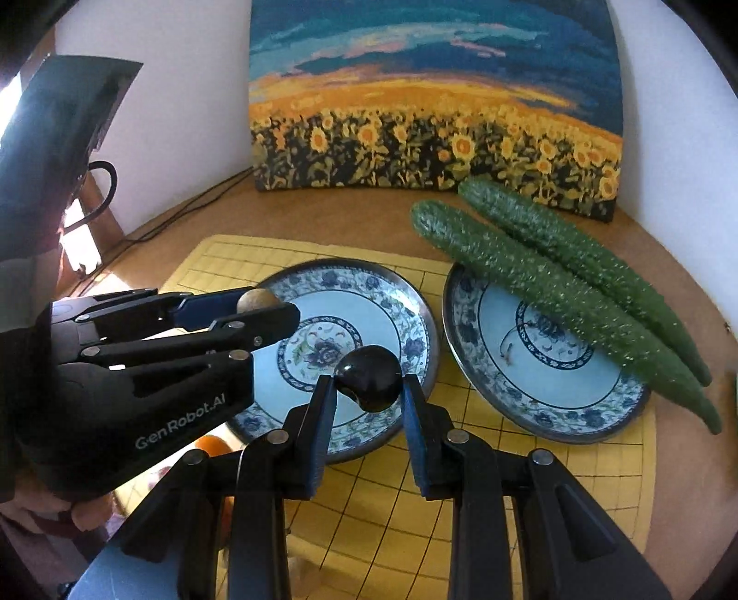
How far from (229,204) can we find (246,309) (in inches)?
11.30

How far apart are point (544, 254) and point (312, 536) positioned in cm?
23.1

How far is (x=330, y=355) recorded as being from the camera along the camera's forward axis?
17.7cm

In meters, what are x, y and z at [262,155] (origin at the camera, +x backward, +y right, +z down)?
(-0.324, -0.146, -0.210)

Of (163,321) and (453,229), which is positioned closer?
(163,321)

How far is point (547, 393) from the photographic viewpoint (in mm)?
142

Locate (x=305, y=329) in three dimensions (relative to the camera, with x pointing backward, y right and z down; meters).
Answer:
(-0.191, -0.044, 0.014)

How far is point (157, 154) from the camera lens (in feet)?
1.046

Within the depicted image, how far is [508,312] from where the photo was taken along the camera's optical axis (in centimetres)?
18.3

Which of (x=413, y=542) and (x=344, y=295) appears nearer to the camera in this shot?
(x=413, y=542)

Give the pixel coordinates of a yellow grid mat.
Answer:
(588, 478)

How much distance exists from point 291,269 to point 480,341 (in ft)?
0.486

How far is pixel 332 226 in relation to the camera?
0.281 m

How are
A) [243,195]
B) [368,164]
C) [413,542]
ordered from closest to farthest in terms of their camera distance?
[413,542] < [368,164] < [243,195]

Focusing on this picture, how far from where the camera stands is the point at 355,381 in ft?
0.352

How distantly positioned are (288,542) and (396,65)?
1.395 ft

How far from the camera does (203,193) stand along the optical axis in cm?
39.2

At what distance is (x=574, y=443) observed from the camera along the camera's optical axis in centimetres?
10.9
